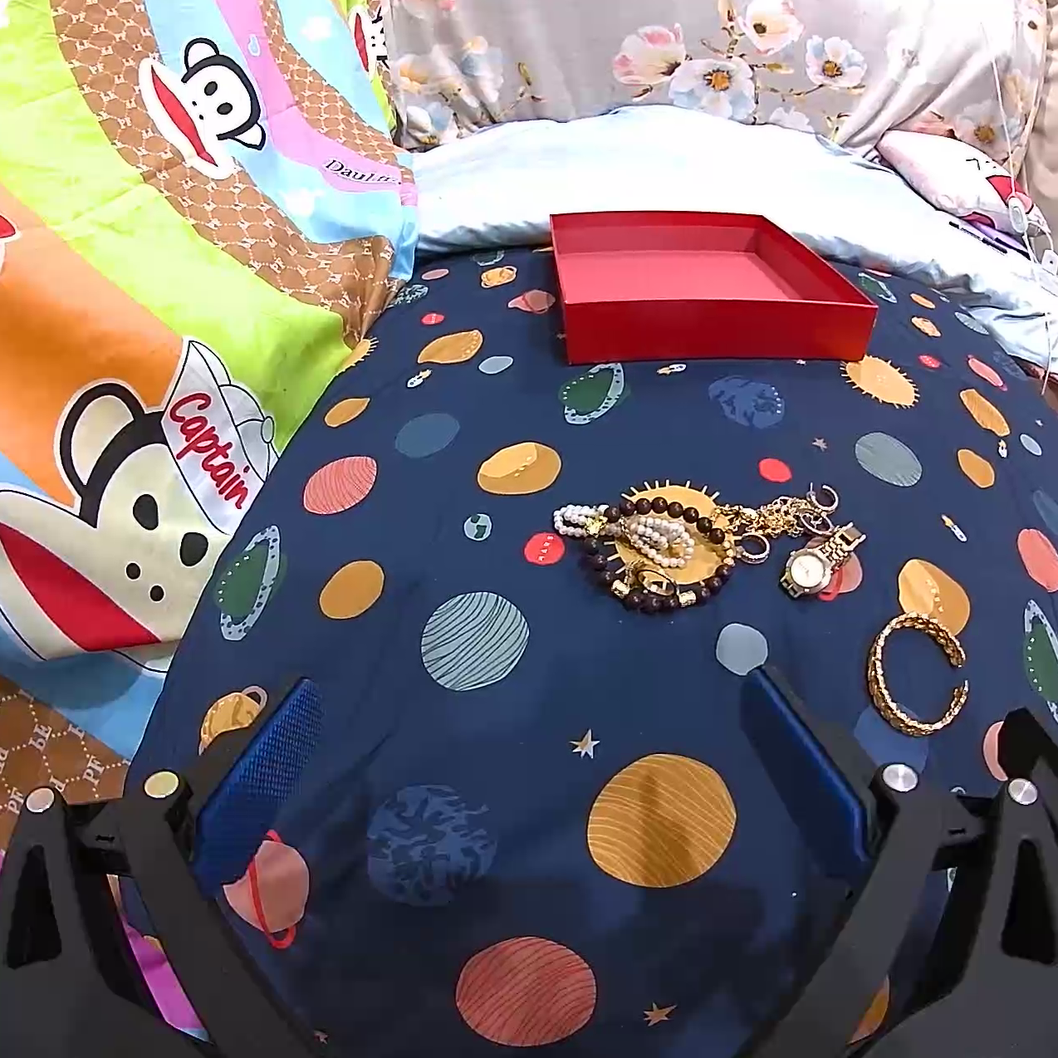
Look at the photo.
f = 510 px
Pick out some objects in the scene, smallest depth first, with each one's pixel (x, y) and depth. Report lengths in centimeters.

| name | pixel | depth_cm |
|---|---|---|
| gold bracelet | [905, 722] | 15.9 |
| gold wristwatch | [807, 571] | 21.1 |
| brown bead bracelet | [648, 589] | 22.3 |
| white pearl bracelet | [666, 542] | 23.1 |
| red box | [640, 286] | 42.6 |

